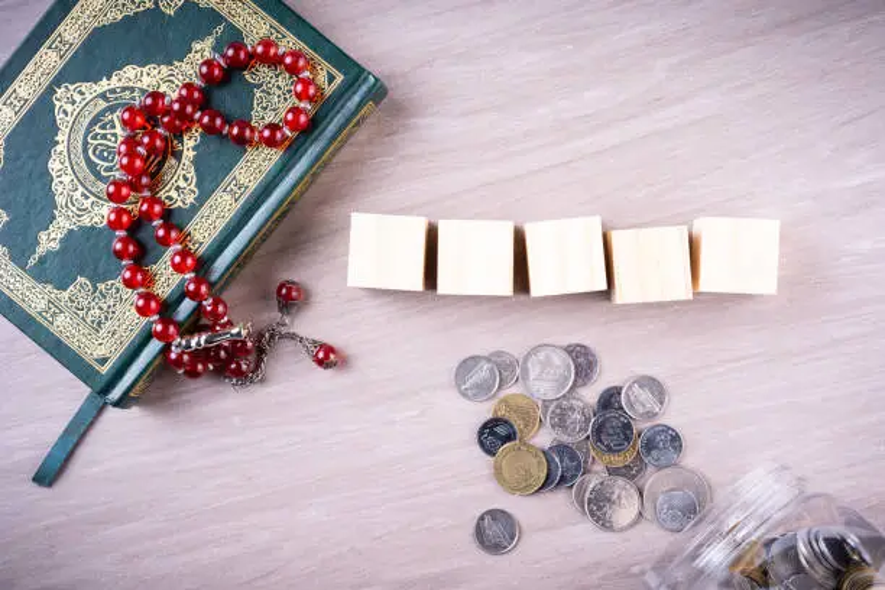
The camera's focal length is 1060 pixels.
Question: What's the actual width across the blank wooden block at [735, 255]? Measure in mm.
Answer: 29 mm.

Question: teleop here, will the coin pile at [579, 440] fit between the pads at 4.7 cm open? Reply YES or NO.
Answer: NO.

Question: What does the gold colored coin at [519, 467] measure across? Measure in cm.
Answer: 2.3 cm.

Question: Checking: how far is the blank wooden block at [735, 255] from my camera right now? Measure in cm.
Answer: 41.6 cm.

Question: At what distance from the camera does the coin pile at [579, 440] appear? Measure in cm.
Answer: 43.9 cm.

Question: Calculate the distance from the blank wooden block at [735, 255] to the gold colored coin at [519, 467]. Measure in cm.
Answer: 12.2 cm.

